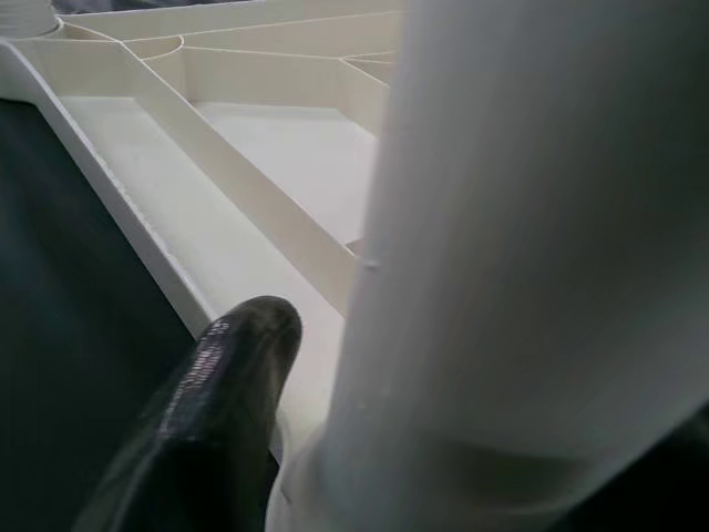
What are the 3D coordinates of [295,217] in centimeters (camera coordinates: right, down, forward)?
(-1.9, -1.4, 15.1)

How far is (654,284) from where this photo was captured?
4.09 inches

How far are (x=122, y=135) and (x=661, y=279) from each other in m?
0.222

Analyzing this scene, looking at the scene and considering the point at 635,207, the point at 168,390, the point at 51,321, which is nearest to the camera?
the point at 168,390

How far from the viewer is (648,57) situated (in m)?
0.095

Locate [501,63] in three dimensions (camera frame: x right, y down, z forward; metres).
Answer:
(0.031, -0.041, 0.093)

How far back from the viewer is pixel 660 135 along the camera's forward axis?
0.314 ft

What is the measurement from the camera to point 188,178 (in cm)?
18.7

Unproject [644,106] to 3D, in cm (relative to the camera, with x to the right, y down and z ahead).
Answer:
(6.3, -3.3, 9.6)

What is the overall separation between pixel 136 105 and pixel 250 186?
0.422ft

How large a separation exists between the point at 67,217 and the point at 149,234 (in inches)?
2.62

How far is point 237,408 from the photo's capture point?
64mm

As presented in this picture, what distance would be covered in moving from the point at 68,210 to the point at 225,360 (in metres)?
0.160

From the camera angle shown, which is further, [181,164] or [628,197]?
[181,164]

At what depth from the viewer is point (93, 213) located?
18.0 centimetres

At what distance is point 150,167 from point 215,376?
0.516 feet

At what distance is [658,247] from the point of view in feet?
0.334

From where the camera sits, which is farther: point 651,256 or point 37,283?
point 37,283

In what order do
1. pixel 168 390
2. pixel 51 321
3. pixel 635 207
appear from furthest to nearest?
pixel 51 321 → pixel 635 207 → pixel 168 390

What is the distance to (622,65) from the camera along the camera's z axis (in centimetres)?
9.8

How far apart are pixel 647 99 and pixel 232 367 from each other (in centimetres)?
10.0

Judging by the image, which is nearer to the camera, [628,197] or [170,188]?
[628,197]

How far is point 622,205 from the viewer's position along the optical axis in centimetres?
10.3
